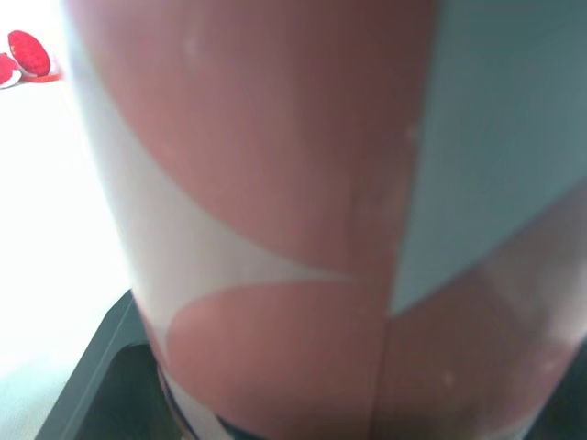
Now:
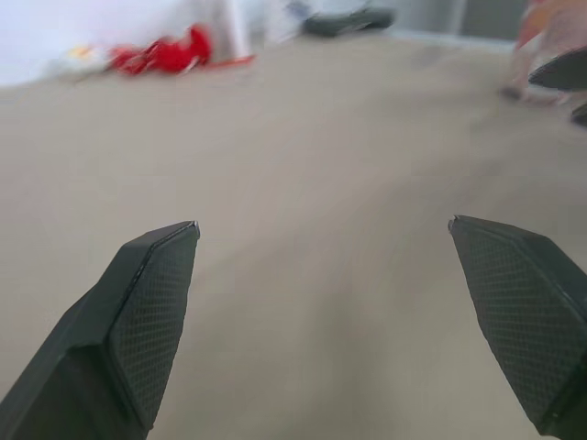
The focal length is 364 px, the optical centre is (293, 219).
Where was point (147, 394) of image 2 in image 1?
on the gripper
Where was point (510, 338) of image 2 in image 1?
on the gripper
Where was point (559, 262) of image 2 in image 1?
on the gripper
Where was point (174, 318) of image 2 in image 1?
on the gripper
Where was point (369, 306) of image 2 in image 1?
hidden
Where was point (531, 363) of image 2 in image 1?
on the gripper
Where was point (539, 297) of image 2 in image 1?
on the gripper
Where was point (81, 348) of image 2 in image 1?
on the gripper
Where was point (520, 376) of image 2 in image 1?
on the gripper
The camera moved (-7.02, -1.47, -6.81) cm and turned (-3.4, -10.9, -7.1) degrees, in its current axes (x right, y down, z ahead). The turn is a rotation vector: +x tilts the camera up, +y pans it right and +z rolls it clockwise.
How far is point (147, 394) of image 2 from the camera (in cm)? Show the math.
In image 1: it moves with the camera, so can't triangulate
Estimated depth ≈ 6.7 cm
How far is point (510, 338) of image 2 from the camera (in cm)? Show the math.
In image 1: it moves with the camera, so can't triangulate
Estimated depth ≈ 7.5 cm
